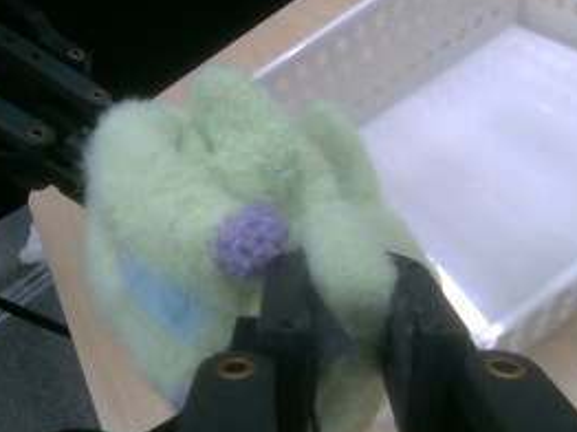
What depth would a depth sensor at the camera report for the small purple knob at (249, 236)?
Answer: Approximately 8.8 centimeters
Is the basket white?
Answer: Yes, it's white.
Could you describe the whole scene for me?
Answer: A black gripper is holding a fuzzy, pale green soft object with a purple bobble and a blue patch on it. Behind it, a white plastic basket with holes in its sides sits on a light wooden surface. More black mechanical parts show at the upper left, and a grey floor is visible at the lower left.
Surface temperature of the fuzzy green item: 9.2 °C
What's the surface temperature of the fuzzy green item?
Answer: 9.2 °C
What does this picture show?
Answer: It shows a black gripper grasping a fuzzy green soft item beside a white basket on a wooden tabletop.
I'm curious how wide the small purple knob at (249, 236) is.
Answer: Approximately 1.5 centimeters
